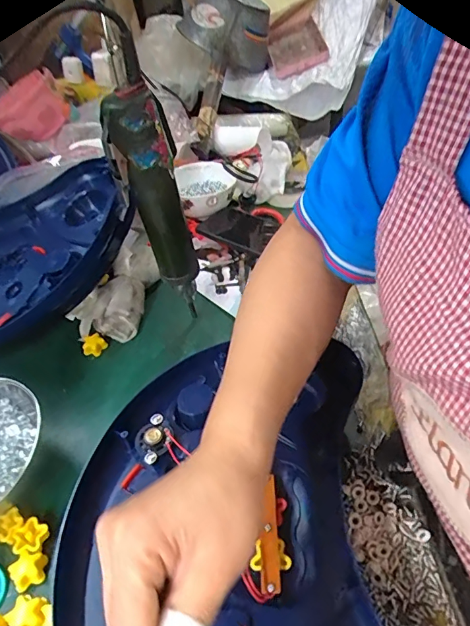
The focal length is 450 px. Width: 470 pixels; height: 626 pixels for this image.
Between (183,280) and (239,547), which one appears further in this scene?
(183,280)

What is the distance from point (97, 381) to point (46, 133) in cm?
48.1

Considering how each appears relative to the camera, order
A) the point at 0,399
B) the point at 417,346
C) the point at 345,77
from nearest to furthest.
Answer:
the point at 417,346, the point at 0,399, the point at 345,77

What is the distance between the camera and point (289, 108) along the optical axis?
89.9cm

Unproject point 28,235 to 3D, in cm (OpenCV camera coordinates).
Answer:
(-25.1, -9.5, 55.3)

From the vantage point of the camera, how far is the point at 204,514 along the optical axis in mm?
207

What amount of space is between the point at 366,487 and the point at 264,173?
51.8cm

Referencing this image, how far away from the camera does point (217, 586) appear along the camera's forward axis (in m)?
0.199

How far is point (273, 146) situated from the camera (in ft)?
2.645

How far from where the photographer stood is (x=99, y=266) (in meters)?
0.471

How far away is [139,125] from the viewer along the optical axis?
361 mm

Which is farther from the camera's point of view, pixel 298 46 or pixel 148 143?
pixel 298 46

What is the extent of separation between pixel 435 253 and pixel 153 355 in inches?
12.77

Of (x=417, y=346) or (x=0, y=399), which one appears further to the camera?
(x=0, y=399)

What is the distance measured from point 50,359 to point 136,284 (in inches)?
5.19

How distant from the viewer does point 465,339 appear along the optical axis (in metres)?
0.214

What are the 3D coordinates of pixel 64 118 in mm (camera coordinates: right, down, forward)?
(-302, -345, 802)

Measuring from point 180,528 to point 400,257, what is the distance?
19.0 cm

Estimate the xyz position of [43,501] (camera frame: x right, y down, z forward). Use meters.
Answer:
(-0.159, 0.156, 0.375)

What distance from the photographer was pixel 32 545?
13.52 inches

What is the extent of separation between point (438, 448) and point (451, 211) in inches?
5.67

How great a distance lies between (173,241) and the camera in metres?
0.434

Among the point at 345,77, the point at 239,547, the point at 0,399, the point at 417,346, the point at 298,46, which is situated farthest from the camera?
the point at 298,46
